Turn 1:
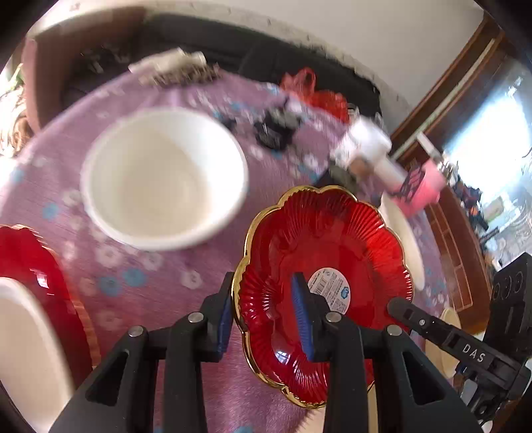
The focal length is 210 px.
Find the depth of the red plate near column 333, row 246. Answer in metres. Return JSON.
{"estimate_m": 0.167}
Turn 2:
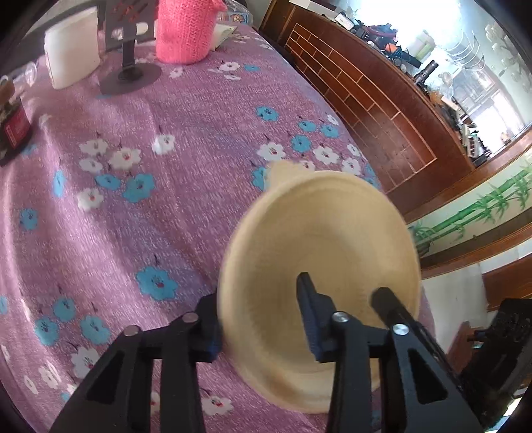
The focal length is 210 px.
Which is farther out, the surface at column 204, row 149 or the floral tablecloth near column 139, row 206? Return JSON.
{"estimate": "surface at column 204, row 149"}
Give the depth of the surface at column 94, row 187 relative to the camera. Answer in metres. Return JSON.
{"estimate_m": 0.106}
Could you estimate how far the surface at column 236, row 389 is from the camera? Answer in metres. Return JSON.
{"estimate_m": 0.097}
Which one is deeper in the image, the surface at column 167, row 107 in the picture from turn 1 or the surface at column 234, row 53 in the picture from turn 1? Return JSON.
{"estimate": "surface at column 234, row 53 in the picture from turn 1"}
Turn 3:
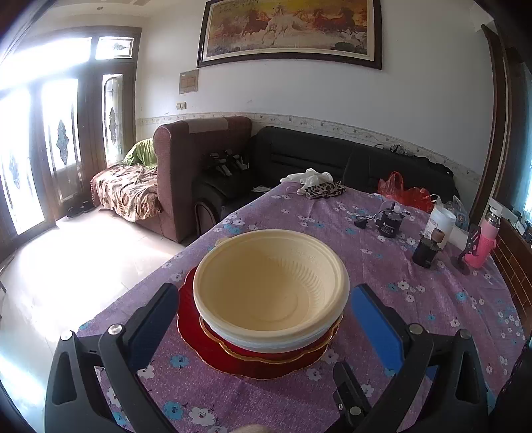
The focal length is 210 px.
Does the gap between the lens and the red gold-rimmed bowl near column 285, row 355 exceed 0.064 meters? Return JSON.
{"estimate": true}
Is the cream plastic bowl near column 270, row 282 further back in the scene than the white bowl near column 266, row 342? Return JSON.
{"estimate": true}
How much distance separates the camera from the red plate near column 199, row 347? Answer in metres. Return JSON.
{"estimate_m": 0.176}
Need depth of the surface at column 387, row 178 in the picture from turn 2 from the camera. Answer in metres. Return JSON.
{"estimate_m": 0.698}
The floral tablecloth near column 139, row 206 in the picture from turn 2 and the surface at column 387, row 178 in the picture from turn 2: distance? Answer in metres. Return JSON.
{"estimate_m": 0.832}
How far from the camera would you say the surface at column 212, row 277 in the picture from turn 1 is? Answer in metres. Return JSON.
{"estimate_m": 0.181}
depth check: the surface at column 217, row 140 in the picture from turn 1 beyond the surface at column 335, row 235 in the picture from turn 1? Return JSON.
{"estimate": true}
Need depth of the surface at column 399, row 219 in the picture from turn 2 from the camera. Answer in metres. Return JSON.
{"estimate_m": 0.138}
